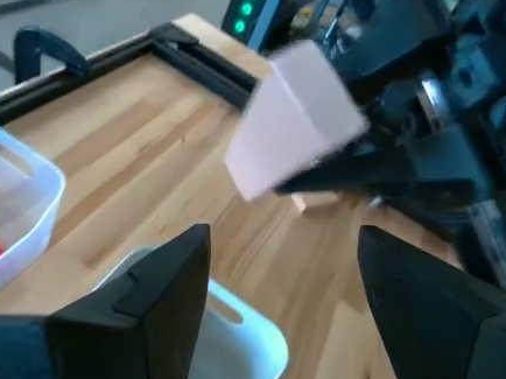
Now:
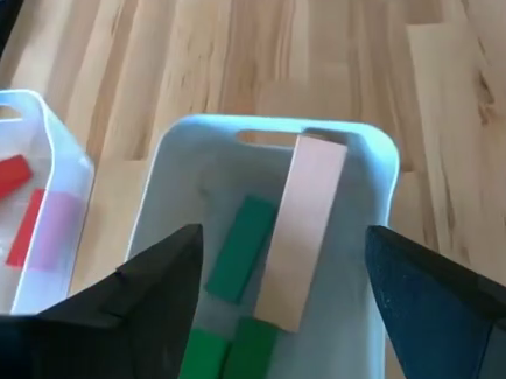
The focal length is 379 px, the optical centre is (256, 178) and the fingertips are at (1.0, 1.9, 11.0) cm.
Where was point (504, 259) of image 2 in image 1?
out of view
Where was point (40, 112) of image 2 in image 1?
[55, 183]
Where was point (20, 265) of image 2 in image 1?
out of view
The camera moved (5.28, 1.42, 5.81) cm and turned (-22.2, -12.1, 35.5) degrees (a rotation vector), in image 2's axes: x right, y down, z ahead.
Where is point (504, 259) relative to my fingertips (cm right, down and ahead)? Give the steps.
Same point in image 1: out of view, so can't triangulate
Estimated depth ~ 25.0 cm
Right of the camera ~ 16.5 cm
Down from the camera ~ 5.4 cm
From the fingertips = (right, down, depth) - fingertips = (16.5, 5.4, 25.0) - (1.0, 1.9, 11.0) = (15.5, 3.5, 14.0) cm
Between the fingers? no
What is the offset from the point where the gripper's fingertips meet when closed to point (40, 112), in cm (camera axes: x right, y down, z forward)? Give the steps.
Same point in image 1: (55, 183)
Lens distortion: small
Without the rotation = (55, 183) rotated by (22.2, 12.1, -35.5) degrees = (137, 133)
Disparity in x = 137 - 40 = 97 px
Pixels from centre = 137 - 256 = -119 px
Depth = (focal length * move right - pixels from centre * move ahead) / disparity = (379 * 5.28 - (-119) * 5.81) / 97 = (2001.12 - (-691.39)) / 97 = 2692.51 / 97 = 27.8 cm
Right of the camera ~ -16.1 cm
Down from the camera ~ -4.9 cm
From the fingertips = (right, down, depth) - fingertips = (-16.1, -4.9, 27.8) - (1.0, 1.9, 11.0) = (-17.1, -6.8, 16.8) cm
Between the fingers? no
